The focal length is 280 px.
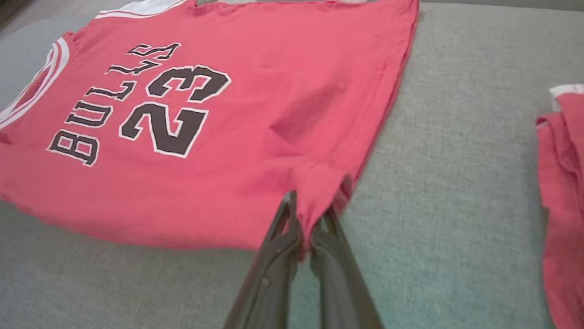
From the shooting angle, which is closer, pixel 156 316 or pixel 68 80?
pixel 156 316

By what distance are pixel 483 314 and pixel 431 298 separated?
0.025m

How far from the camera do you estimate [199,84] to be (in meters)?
0.239

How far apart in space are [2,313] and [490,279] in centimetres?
31.7

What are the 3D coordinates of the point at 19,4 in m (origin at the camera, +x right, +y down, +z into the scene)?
(-1.604, -0.946, 1.612)

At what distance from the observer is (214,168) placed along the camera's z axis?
191mm

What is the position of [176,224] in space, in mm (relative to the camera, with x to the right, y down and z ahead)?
(-68, 35, 162)

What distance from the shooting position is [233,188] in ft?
0.570

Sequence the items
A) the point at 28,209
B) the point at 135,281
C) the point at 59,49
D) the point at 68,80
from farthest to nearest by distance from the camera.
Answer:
the point at 59,49, the point at 68,80, the point at 28,209, the point at 135,281

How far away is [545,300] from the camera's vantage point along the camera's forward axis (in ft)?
0.403

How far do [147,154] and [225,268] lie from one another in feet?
0.362

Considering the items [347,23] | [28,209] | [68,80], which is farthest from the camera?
[68,80]

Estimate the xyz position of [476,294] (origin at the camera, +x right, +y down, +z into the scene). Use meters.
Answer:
(0.093, 0.065, 0.130)

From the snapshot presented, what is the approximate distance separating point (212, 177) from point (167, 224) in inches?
1.62

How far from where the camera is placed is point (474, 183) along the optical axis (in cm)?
15.7

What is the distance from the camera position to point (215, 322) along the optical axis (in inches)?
5.91

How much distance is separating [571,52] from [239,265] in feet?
0.969

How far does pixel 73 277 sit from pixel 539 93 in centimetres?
34.5

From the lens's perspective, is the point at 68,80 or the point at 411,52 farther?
the point at 68,80

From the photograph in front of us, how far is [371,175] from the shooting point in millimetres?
172

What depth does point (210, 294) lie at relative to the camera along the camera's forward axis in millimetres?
158

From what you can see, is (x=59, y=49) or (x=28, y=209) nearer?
(x=28, y=209)

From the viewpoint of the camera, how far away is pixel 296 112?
19.9 cm
